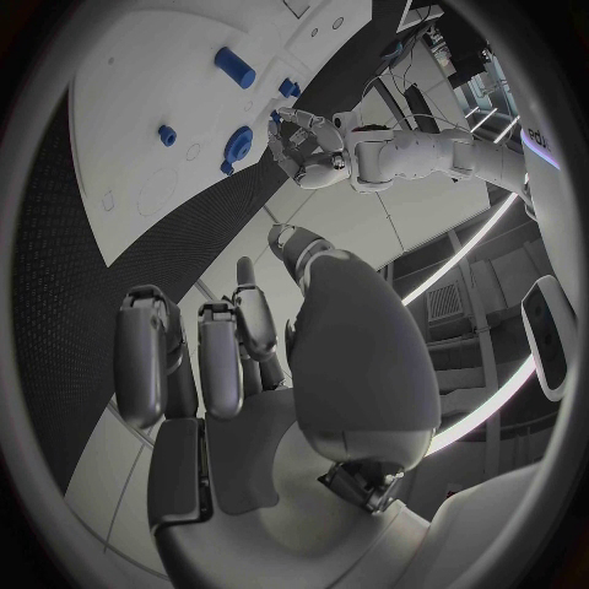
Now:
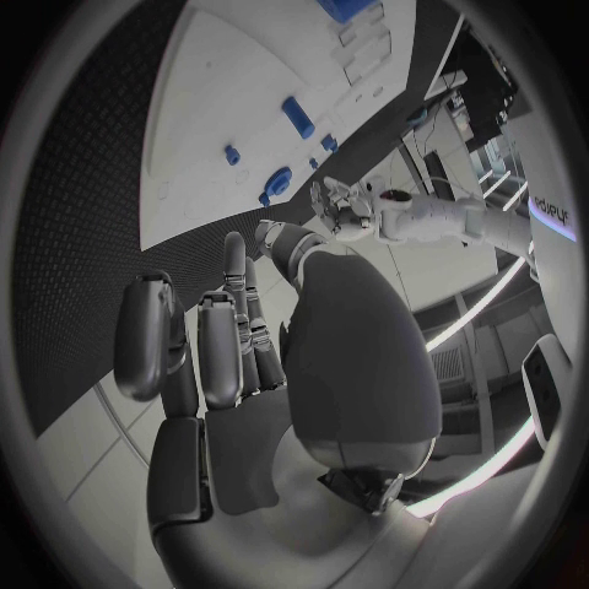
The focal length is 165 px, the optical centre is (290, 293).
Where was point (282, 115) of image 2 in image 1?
[217, 71]
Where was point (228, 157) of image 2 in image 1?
[163, 138]
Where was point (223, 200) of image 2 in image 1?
[179, 183]
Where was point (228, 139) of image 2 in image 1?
[160, 119]
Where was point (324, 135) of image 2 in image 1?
[281, 81]
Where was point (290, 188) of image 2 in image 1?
[253, 148]
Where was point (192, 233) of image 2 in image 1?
[156, 228]
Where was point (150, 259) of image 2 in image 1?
[119, 270]
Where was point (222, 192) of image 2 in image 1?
[175, 175]
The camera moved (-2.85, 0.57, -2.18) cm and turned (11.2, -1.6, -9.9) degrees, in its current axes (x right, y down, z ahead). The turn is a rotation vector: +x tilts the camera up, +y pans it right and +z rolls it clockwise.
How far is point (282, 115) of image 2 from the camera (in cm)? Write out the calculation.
In image 1: (217, 71)
Lens distortion: too large to triangulate
Estimated depth ≈ 15.5 cm
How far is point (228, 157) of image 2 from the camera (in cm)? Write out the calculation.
In image 1: (163, 138)
Lens distortion: too large to triangulate
Estimated depth ≈ 14.2 cm
